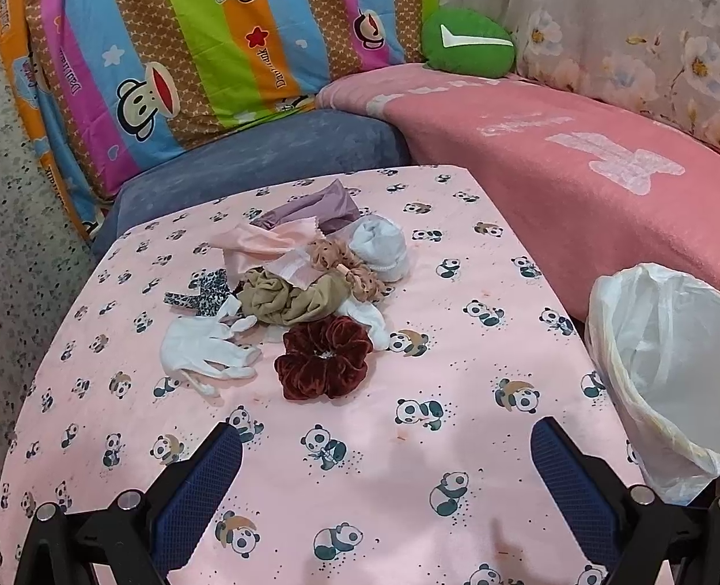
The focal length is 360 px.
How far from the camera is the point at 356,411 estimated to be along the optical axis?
0.251 m

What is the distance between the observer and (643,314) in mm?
316

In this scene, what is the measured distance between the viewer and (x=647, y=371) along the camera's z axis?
0.356 meters

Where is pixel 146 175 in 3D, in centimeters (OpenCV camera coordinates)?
(-59.9, -33.6, 82.3)

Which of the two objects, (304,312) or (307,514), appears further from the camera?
(304,312)

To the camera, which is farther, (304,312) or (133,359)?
(133,359)

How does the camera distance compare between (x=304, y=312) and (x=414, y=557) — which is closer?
(x=414, y=557)

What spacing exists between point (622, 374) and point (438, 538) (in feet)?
0.602

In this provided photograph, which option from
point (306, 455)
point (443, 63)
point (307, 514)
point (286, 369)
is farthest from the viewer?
point (443, 63)

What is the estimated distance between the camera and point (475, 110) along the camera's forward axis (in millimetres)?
660

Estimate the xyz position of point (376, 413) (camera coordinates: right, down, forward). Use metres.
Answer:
(0.011, 0.088, 0.247)

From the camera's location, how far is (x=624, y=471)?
17.2 cm

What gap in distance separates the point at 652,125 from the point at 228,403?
109.6cm

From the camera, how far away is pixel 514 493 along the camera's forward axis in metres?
0.185

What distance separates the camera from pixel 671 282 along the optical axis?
0.930 ft

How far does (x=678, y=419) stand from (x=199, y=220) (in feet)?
2.573

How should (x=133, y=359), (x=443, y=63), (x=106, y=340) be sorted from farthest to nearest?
(x=443, y=63) → (x=106, y=340) → (x=133, y=359)

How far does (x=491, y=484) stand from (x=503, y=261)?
9.23 inches

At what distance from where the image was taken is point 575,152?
461 mm

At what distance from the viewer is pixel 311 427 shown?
0.247 meters

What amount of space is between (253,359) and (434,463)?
175 millimetres

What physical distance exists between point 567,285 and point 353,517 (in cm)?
47.0

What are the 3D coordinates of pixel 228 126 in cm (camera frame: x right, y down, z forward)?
(-39.9, -50.2, 93.7)
